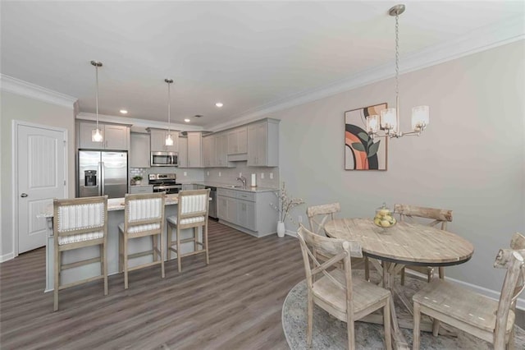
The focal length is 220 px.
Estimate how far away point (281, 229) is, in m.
4.652
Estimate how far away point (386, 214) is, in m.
2.115
